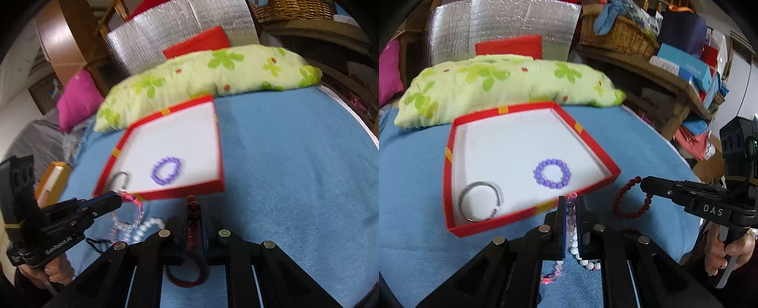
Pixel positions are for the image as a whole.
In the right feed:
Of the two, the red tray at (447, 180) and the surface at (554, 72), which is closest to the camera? Looks like the red tray at (447, 180).
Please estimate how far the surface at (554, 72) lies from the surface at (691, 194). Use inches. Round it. Approximately 17in.
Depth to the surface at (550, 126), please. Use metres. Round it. 0.32m.
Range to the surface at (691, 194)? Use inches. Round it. It's roughly 4in from the lens.
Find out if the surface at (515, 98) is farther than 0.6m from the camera No.
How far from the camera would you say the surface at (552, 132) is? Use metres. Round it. Roughly 0.31m.
